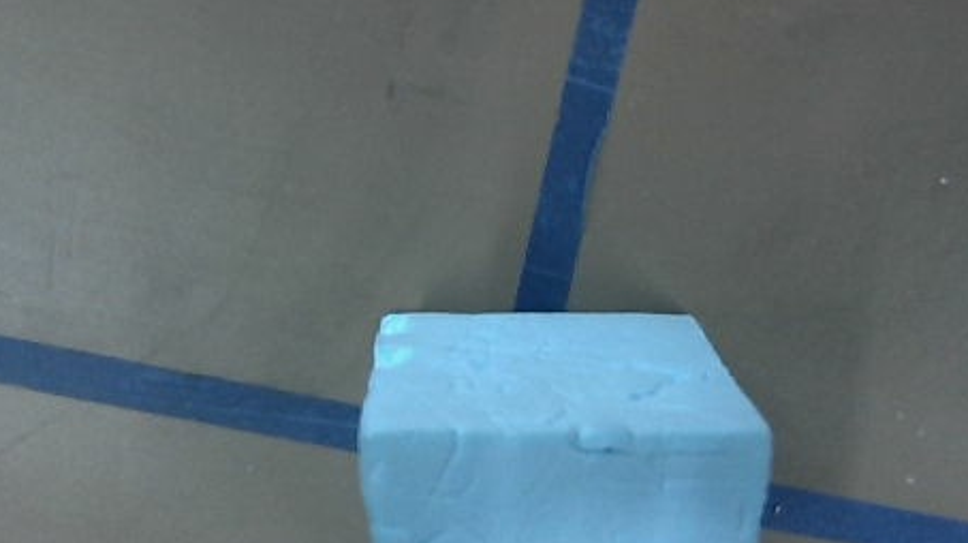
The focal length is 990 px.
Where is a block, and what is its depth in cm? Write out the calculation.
Position in the image: (569, 467)
Endpoints: (370, 524), (759, 524)
Size in the image = 759 - 370 = 389 px
Real size ≈ 5.6 cm
Distance from the camera = focal length * real size / size in the image = 990 * 5.6 / 389 = 14.3 cm
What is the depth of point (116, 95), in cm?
18.3
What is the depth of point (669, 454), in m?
0.14
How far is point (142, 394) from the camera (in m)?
0.20
